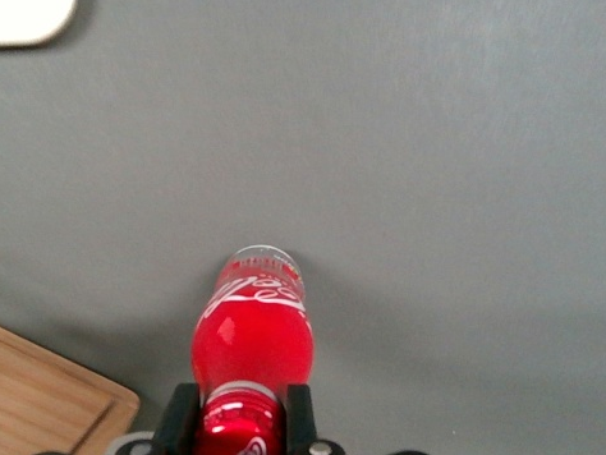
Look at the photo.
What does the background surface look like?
It is a plain, smooth grey surface.

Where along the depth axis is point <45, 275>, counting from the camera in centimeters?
Looks like 32.8 centimeters.

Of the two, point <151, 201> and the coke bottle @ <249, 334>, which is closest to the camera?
The coke bottle @ <249, 334> is closest.

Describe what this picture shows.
A red Coca-Cola bottle is between the black fingers of a gripper against a plain grey surface, with part of a wooden board at the lower left and the edge of a white object at the upper left.

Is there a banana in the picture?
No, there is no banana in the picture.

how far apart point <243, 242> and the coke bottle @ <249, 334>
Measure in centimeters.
My estimate is 14.7 centimeters.

